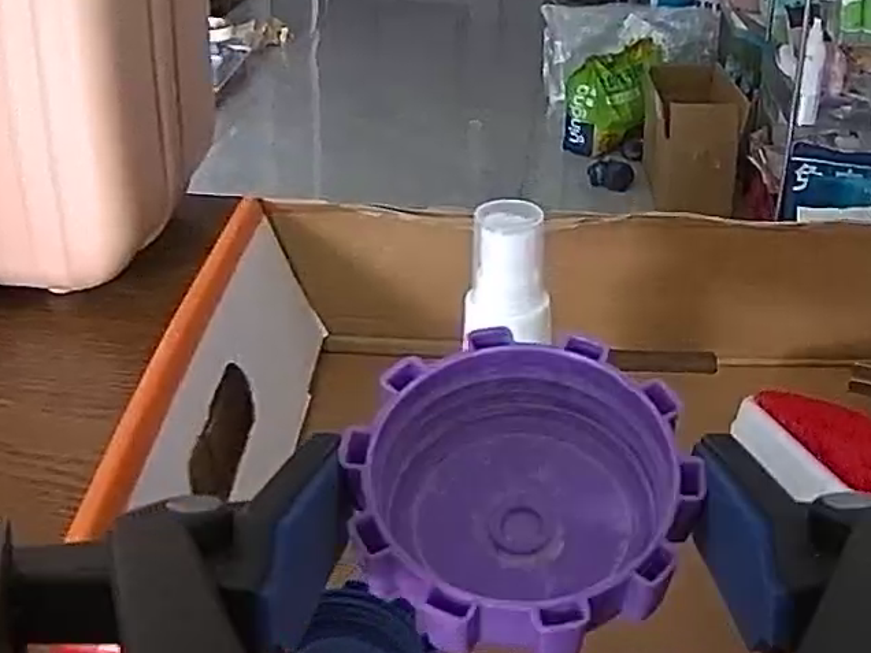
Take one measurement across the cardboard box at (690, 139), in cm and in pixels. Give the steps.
Real size ≈ 21.7 cm
Edges: (645, 137), (739, 142)
Apparent size = √((739 − 645)² + (142 − 137)²) = 94 px
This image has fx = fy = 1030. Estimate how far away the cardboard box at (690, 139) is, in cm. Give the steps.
Depth = focal length × real size ÷ apparent size = 1030 × 21.7 ÷ 94 = 237.8 cm
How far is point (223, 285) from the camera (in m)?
0.34
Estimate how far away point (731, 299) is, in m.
0.41
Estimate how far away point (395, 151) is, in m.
2.63
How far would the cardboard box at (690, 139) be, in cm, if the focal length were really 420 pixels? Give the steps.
Depth = focal length × real size ÷ apparent size = 420 × 21.7 ÷ 94 = 97.0 cm
